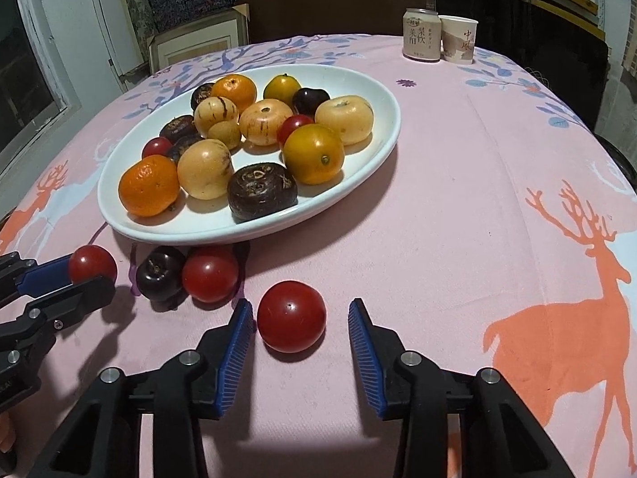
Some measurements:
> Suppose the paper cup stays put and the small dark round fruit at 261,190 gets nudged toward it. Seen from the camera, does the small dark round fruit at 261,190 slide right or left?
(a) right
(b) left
a
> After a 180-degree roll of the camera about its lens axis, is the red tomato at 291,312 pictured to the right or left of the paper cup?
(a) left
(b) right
b
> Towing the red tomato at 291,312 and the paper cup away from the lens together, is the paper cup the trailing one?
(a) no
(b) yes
a
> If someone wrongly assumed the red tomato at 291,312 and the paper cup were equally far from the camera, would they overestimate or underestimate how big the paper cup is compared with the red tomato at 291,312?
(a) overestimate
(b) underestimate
b
